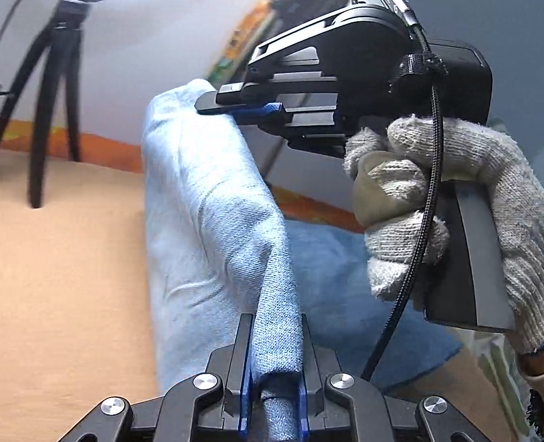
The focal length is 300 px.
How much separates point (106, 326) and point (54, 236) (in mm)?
94

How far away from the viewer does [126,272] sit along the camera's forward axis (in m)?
0.225

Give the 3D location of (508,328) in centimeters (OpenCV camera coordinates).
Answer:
(10.4, 4.5, 9.7)

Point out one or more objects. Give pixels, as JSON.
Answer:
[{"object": "pants", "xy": [205, 223]}]

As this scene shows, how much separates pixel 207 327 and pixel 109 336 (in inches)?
4.27

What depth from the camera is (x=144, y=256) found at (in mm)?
249

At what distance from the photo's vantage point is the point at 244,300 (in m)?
0.113

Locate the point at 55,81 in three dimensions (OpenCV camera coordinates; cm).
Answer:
(-16.2, -11.0, 16.8)

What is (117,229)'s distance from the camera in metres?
0.252

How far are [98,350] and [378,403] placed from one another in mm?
178

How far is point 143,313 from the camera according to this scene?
205 mm

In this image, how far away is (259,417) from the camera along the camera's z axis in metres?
0.076

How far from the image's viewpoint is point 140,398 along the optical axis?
0.154 meters

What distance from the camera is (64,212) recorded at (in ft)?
0.749

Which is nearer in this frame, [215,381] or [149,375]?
[215,381]

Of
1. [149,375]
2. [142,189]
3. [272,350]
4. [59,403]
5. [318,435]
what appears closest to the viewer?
[318,435]

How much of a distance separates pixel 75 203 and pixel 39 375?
16.8 cm
